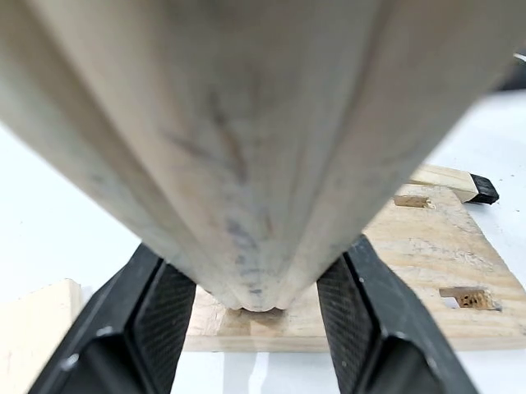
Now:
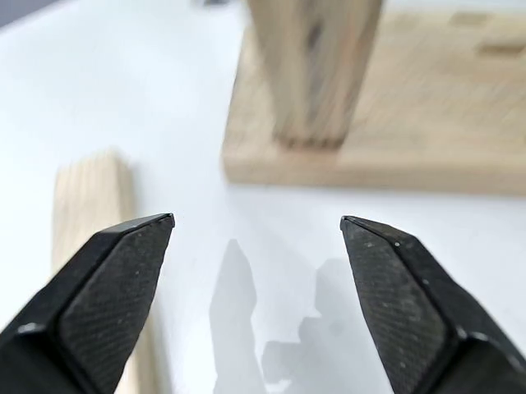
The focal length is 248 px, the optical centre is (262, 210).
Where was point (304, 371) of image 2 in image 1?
out of view
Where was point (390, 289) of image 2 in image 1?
on the gripper
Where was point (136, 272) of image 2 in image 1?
on the gripper
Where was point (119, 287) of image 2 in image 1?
on the gripper
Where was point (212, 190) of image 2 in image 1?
hidden
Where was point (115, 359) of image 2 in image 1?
on the gripper
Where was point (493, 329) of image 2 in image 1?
on the gripper
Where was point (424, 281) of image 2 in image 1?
on the gripper
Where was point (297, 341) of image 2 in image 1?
out of view
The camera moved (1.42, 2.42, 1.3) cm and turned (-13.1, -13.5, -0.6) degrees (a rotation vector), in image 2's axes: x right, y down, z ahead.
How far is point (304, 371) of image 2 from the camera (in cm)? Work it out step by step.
In image 1: out of view, so can't triangulate
Depth ≈ 11.1 cm
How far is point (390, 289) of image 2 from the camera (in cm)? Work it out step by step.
In image 1: it moves with the camera, so can't triangulate
Depth ≈ 6.5 cm
